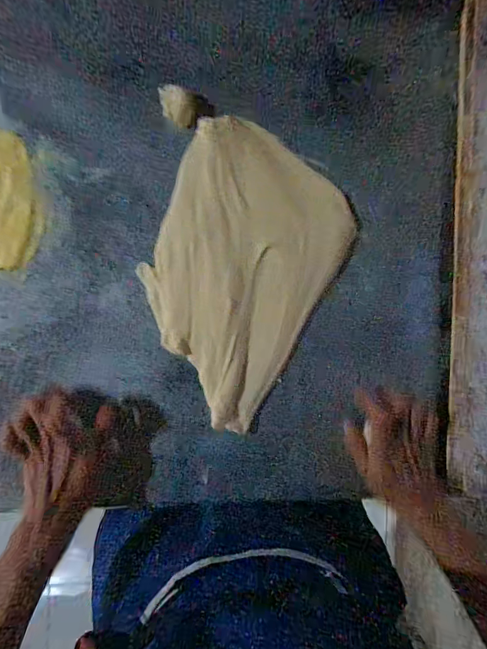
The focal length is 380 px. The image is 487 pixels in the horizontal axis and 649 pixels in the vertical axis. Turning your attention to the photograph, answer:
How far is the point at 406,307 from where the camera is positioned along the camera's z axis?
0.46m

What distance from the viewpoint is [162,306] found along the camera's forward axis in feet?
1.39

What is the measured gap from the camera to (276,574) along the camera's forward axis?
386 mm

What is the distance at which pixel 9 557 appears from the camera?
0.34m

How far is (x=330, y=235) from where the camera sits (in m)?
0.45

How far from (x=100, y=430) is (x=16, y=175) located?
289mm

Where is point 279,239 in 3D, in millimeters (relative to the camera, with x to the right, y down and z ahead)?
(42, -98, 441)

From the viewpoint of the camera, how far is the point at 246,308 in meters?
0.43

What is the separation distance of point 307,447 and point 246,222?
0.883ft

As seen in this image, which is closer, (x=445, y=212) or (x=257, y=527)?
(x=257, y=527)

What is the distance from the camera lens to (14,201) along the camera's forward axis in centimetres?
41.7

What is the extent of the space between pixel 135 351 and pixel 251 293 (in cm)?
14.6

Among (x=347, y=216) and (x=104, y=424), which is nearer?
(x=104, y=424)

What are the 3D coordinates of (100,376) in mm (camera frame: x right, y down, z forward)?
(-154, 56, 410)

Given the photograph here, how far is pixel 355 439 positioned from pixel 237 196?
31.2 centimetres

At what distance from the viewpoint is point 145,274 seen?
43.4 centimetres

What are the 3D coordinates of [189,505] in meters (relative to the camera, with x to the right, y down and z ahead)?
(-0.058, 0.195, 0.403)

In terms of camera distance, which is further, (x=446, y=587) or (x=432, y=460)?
(x=432, y=460)

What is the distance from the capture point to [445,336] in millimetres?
460

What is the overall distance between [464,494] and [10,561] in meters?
0.49

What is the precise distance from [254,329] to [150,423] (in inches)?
6.23
